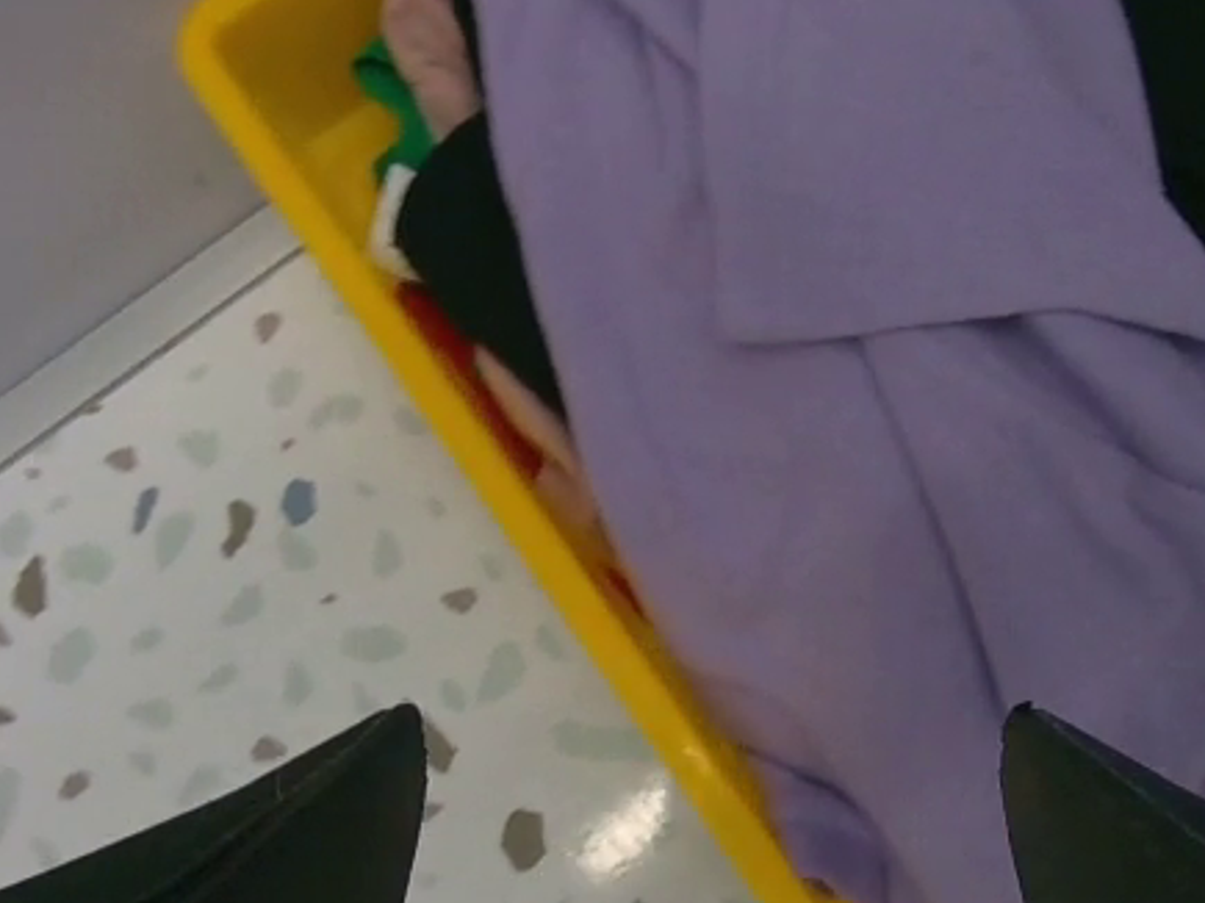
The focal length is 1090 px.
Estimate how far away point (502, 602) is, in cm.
35.3
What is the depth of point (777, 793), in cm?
28.4
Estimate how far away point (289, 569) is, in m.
0.359
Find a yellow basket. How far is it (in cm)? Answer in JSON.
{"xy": [270, 42], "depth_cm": 32.8}
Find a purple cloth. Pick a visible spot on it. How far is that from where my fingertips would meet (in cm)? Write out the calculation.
Where the fingertips would meet: pixel (710, 738), depth ~ 14.9 cm
Purple cloth: pixel (923, 394), depth ~ 22.7 cm
Forward = object depth - fingertip depth = 22.7 - 14.9 = 7.8 cm
Right of the fingertips ~ 4.4 cm
Down from the fingertips ~ -6.2 cm
Straight-line distance = sqrt(forward**2 + right**2 + down**2) = sqrt(7.8**2 + 4.4**2 + (-6.2)**2) = 10.9 cm
